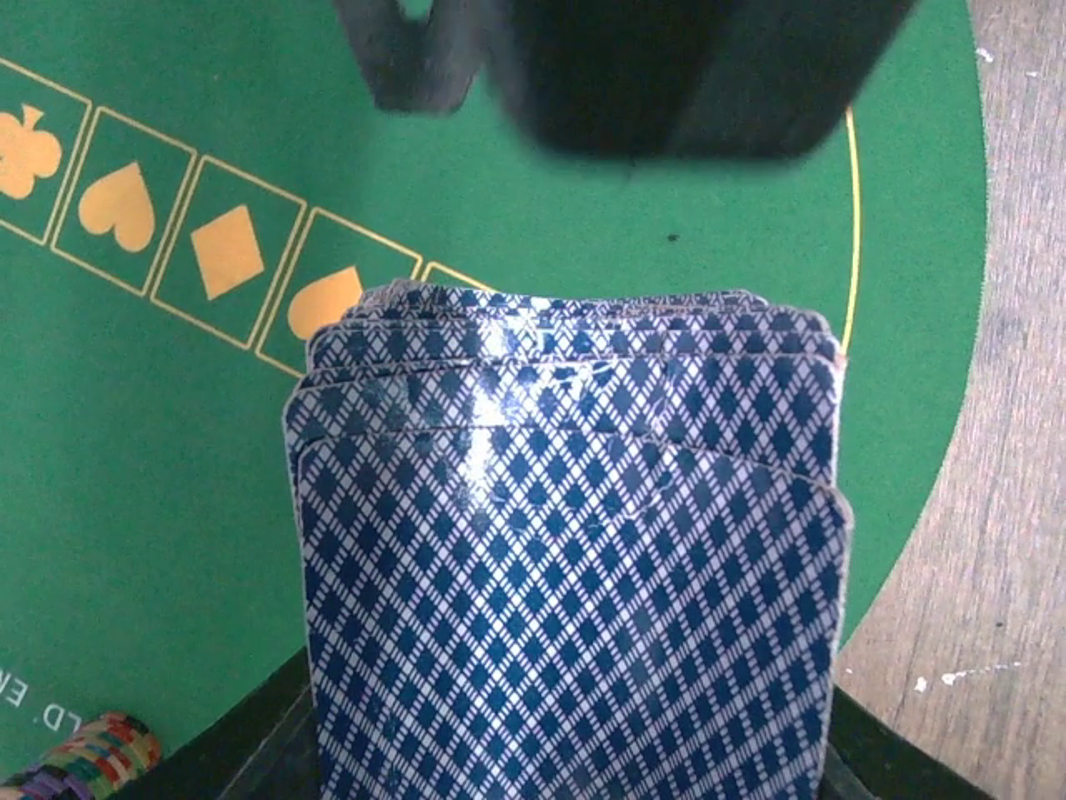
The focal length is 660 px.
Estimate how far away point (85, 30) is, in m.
0.229
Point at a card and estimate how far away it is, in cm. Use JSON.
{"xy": [575, 615], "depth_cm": 6.6}
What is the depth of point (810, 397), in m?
0.064
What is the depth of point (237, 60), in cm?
22.1
